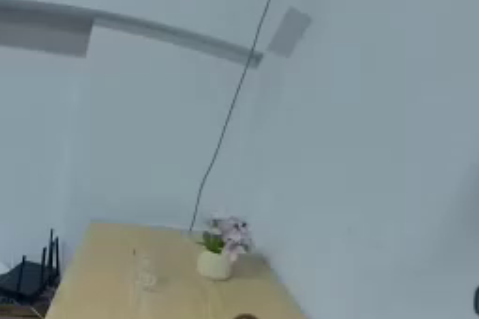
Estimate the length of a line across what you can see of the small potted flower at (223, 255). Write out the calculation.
Actual span ~ 17.7 cm
Edge pixels: (221, 280), (227, 219)
Span in the image = sqrt((227 - 221)**2 + (280 - 219)**2) = 61 px
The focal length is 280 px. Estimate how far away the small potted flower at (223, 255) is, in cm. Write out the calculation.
Distance from the camera = focal length * actual span / span in the image = 280 * 17.7 / 61 = 81.2 cm
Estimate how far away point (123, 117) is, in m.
1.009
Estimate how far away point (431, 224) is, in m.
0.462
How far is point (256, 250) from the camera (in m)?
1.072
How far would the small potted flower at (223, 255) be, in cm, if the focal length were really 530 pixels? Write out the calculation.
Distance from the camera = focal length * actual span / span in the image = 530 * 17.7 / 61 = 153.8 cm
